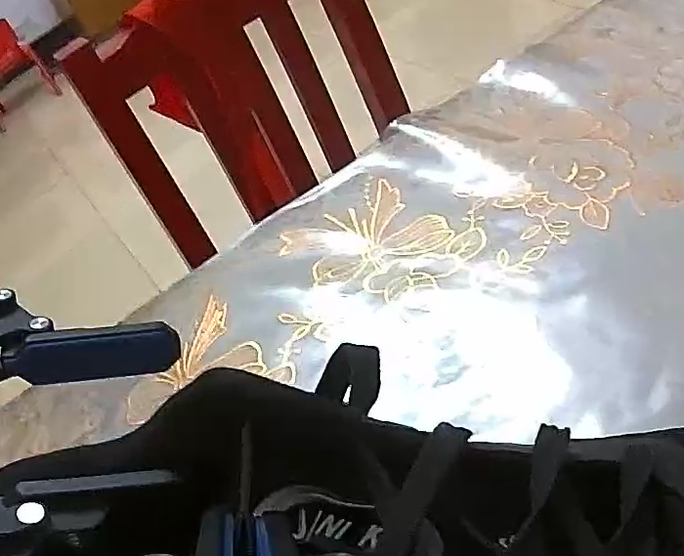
- d(the surface at (127, 384), the surface at (363, 485)): 23.3cm.
- distance the surface at (512, 297) to the surface at (386, 210): 10.3cm.
- proximity winner the surface at (363, 485) vs the surface at (637, 63): The surface at (363, 485).
- distance from the surface at (120, 62) to the surface at (140, 413): 50.0cm.
- viewer distance to the surface at (386, 210): 40.4cm.
- depth at the surface at (140, 413): 35.4cm.
- viewer distance to the surface at (127, 384): 37.3cm.
- depth reading for the surface at (512, 297): 32.9cm.
